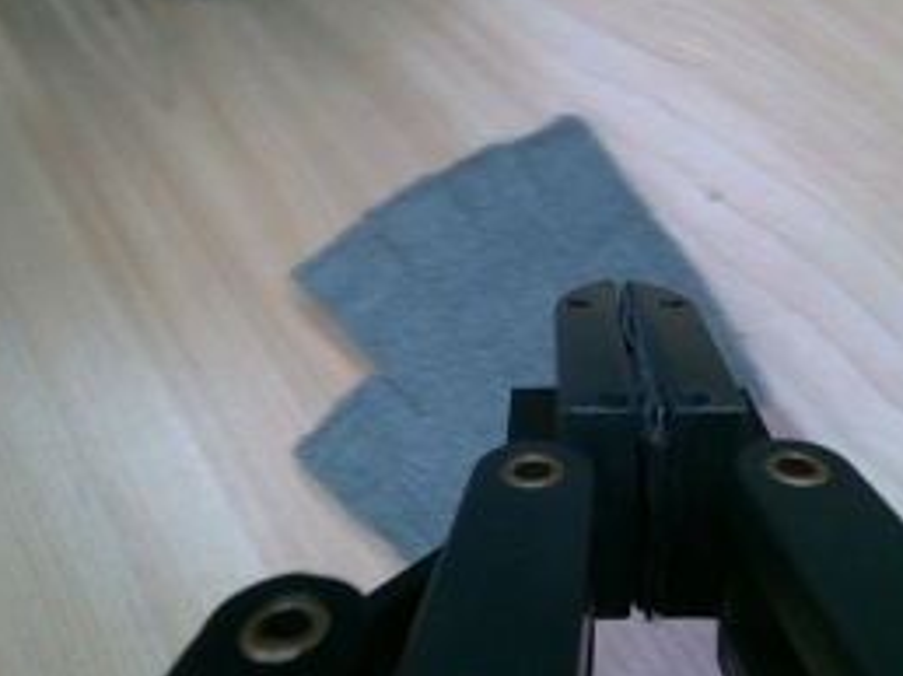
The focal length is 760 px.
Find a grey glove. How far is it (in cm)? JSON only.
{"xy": [495, 271], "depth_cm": 19.9}
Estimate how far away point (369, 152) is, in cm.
22.6
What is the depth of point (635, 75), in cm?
23.2
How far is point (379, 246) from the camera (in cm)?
20.4
